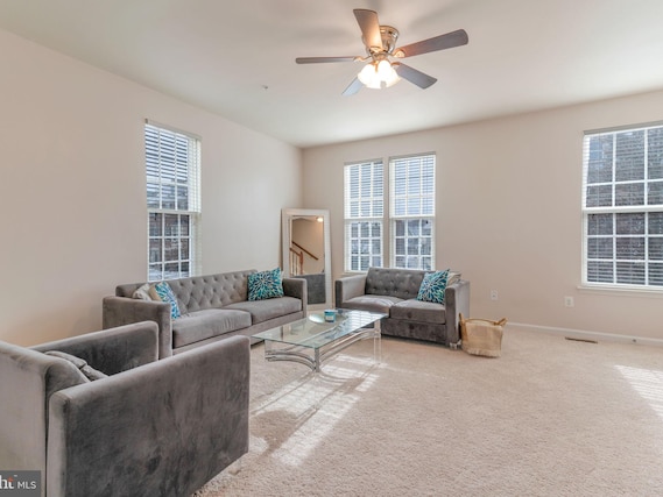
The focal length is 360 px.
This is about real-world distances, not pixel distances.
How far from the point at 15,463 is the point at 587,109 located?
18.9ft

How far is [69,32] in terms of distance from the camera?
2.87 meters

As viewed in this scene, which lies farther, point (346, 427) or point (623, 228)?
point (623, 228)

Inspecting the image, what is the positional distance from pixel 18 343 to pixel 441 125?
17.3 feet

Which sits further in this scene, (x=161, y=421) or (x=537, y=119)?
(x=537, y=119)

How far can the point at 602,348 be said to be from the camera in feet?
13.0

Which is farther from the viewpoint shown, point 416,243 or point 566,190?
point 416,243

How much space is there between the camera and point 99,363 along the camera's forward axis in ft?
6.46

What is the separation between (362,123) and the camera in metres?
5.07

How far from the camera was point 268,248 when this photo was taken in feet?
18.7

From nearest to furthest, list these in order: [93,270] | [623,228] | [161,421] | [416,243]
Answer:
[161,421] → [93,270] → [623,228] → [416,243]

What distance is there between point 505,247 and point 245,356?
412 centimetres

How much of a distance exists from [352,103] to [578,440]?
3.76 meters

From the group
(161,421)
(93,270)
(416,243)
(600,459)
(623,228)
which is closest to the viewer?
(161,421)

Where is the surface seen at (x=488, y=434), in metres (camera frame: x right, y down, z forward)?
(0.98, 1.16, 2.26)

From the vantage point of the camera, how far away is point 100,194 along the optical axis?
3.53 meters

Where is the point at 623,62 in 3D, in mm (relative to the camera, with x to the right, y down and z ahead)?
(2671, -1703, 3318)

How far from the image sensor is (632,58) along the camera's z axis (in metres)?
3.25

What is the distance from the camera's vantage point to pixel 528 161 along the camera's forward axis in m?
4.72

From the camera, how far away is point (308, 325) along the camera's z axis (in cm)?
345

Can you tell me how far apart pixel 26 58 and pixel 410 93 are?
3525 millimetres

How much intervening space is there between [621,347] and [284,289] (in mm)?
3945

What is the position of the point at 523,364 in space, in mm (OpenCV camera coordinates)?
(1844, 1117, 3491)
